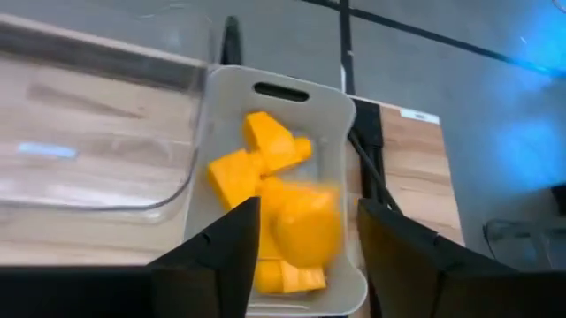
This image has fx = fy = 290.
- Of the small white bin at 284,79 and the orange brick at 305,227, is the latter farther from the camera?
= No
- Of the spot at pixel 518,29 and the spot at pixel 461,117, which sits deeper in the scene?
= spot at pixel 518,29
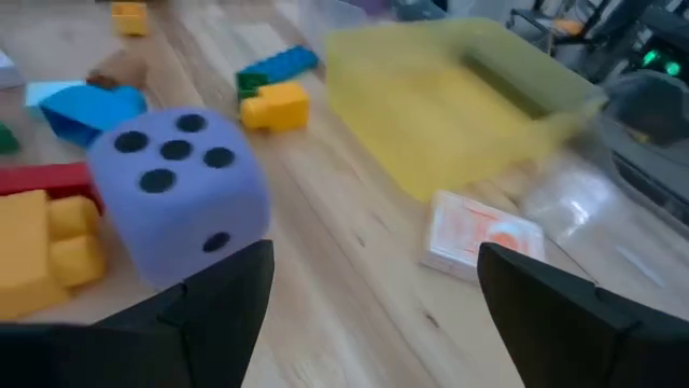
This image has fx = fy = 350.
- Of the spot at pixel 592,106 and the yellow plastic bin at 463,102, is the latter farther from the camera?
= Yes
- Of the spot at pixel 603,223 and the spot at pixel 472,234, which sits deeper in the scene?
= spot at pixel 603,223
